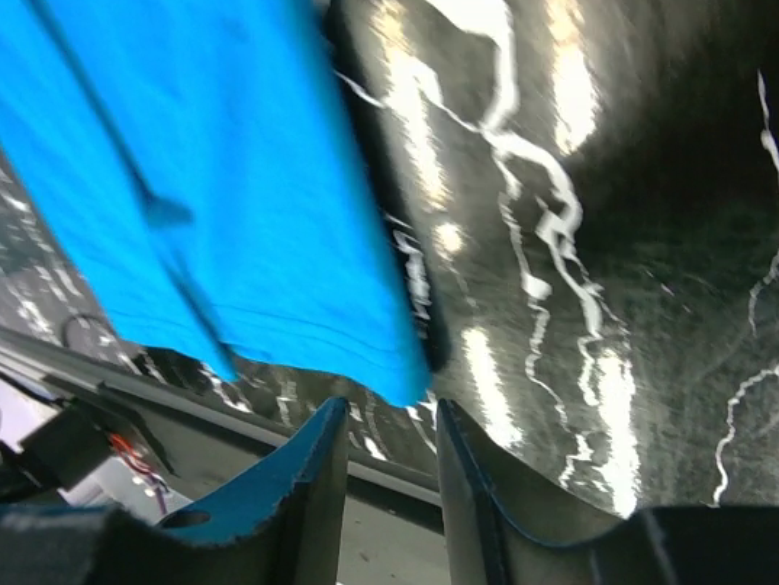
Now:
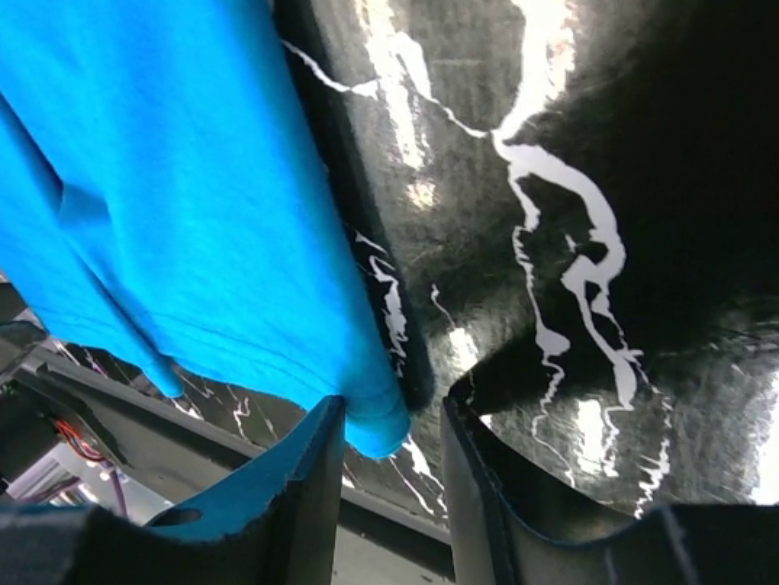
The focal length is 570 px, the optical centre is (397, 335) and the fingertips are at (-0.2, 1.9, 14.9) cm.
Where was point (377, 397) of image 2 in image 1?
[404, 349]
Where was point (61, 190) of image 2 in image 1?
[152, 204]
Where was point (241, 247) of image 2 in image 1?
[297, 234]
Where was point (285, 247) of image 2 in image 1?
[332, 227]
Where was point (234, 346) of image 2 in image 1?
[285, 325]
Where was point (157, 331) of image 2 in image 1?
[219, 322]
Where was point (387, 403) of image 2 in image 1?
[412, 356]
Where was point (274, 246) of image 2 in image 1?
[325, 227]
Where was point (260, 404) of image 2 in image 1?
[303, 385]
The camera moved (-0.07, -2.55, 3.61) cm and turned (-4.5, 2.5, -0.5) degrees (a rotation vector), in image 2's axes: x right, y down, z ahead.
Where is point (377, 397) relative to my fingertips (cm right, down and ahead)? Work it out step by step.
Same point in image 1: (404, 349)
Lens distortion: small
Corrected for the turn = (404, 349) rotated by (4.5, -2.5, 0.5) degrees = (379, 304)
Parallax in y = 304 - 397 = -93 px
Pixels from centre = 304 - 335 = -31 px
Depth = (focal length × move down - pixels from centre × move ahead) / parallax = (570 × (-2.55) - (-31) × 3.61) / (-93) = (-1453.5 - (-111.91)) / (-93) = -1341.59 / (-93) = 14.4 cm
Right of the camera = (x - centre x) × depth / focal length = (377 - 397) × 14.4 / 570 = -0.5 cm
Down from the camera = (y - centre y) × depth / focal length = (397 - 335) × 14.4 / 570 = 1.6 cm
From the fingertips = (right, down, depth) - fingertips = (-0.5, 1.6, 14.4) - (-0.2, 1.9, 14.9) = (-0.3, -0.3, -0.5) cm
Between the fingers? yes
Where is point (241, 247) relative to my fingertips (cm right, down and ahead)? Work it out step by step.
Same point in image 1: (297, 234)
Lens distortion: small
Corrected for the turn = (297, 234) rotated by (4.5, -2.5, 0.5) degrees = (270, 185)
Parallax in y = 185 - 247 = -62 px
Pixels from centre = 185 - 335 = -150 px
Depth = (focal length × move down - pixels from centre × move ahead) / parallax = (570 × (-2.55) - (-150) × 3.61) / (-62) = (-1453.5 - (-541.5)) / (-62) = -912 / (-62) = 14.7 cm
Right of the camera = (x - centre x) × depth / focal length = (241 - 397) × 14.7 / 570 = -4.0 cm
Down from the camera = (y - centre y) × depth / focal length = (247 - 335) × 14.7 / 570 = -2.3 cm
From the fingertips = (right, down, depth) - fingertips = (-4.0, -2.3, 14.7) - (-0.2, 1.9, 14.9) = (-3.8, -4.2, -0.2) cm
Between the fingers? no
